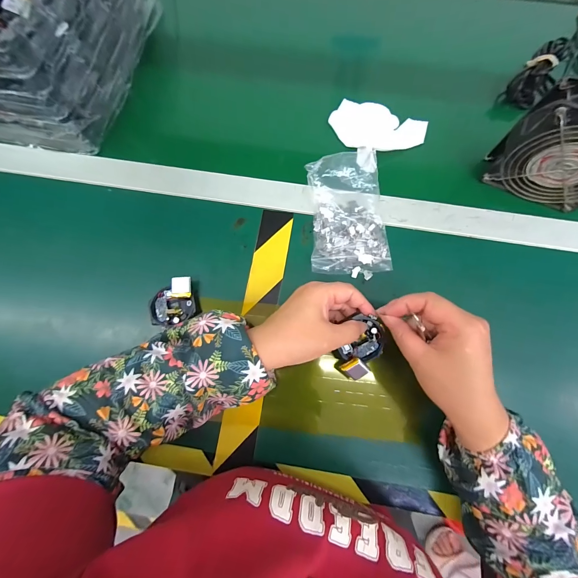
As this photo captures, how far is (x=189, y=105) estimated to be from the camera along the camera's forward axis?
25.57 inches

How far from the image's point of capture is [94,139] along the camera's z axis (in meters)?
0.380

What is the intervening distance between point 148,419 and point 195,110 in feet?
2.268

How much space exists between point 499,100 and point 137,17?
561 mm

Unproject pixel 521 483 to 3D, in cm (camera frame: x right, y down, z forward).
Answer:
(17.5, 14.6, 21.2)

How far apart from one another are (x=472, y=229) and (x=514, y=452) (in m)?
0.246

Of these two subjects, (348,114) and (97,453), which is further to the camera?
(348,114)

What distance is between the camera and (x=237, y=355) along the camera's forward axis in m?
0.238

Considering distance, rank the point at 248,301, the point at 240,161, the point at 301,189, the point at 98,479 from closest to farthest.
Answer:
the point at 98,479 < the point at 248,301 < the point at 301,189 < the point at 240,161

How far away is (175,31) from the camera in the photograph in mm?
609

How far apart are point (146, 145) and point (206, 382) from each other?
0.474 m

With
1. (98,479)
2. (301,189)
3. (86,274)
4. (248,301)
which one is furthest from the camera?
(86,274)

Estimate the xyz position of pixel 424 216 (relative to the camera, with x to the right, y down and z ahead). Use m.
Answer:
(0.171, -0.091, 0.354)

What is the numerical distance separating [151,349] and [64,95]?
0.329 meters

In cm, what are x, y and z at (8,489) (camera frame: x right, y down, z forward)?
(-17.3, 12.4, 17.4)

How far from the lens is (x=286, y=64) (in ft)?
2.349

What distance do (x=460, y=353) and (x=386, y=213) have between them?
196mm

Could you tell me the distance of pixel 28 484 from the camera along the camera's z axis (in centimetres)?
18.1

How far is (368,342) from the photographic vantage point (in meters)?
0.287

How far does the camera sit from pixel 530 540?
8.48 inches

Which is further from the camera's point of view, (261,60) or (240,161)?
(240,161)

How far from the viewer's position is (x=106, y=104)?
390 mm

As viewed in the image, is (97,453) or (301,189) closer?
(97,453)
